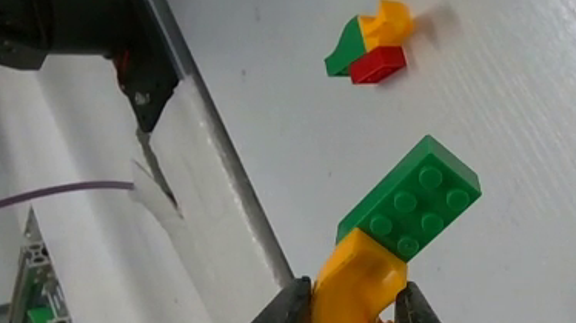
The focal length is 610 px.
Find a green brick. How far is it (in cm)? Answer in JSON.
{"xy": [430, 186], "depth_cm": 12.8}
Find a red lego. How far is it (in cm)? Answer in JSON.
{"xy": [382, 60], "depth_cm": 28.0}
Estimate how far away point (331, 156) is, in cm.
34.3
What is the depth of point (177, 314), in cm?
55.5
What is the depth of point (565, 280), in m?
0.245
